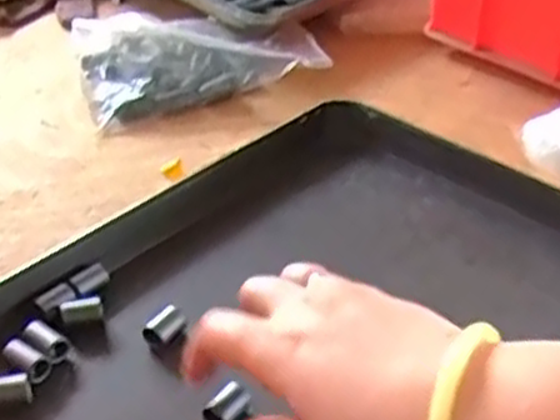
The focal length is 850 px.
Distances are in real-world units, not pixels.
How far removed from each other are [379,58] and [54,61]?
260 mm

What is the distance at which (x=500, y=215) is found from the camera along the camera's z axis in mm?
535

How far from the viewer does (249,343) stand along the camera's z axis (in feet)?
1.081

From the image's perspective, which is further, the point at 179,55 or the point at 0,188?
the point at 179,55

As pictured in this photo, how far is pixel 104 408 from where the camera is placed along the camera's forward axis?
397 mm

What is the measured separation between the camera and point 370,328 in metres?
0.318

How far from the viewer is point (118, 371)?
41.7cm

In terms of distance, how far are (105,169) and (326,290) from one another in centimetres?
26.1

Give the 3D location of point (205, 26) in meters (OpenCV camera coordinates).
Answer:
(-0.059, -0.145, 0.686)

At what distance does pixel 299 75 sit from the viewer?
0.668 meters

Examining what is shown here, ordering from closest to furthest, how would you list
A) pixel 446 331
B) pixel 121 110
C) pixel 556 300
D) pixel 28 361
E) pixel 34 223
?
pixel 446 331 < pixel 28 361 < pixel 556 300 < pixel 34 223 < pixel 121 110

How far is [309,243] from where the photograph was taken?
51.5 cm

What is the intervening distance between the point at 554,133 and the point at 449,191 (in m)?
0.076

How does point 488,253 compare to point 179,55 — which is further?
point 179,55

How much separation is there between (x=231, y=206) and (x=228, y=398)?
172 mm

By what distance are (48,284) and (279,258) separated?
133 mm

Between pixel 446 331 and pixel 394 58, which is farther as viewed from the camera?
pixel 394 58

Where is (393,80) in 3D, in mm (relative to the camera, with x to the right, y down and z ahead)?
(91, -104, 686)

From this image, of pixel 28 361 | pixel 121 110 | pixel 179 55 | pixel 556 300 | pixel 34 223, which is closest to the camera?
pixel 28 361

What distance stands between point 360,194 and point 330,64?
150 mm

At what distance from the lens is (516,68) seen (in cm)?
68.1

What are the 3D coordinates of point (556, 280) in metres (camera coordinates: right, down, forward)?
(0.157, 0.040, 0.479)

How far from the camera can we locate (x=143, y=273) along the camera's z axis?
47.9 centimetres
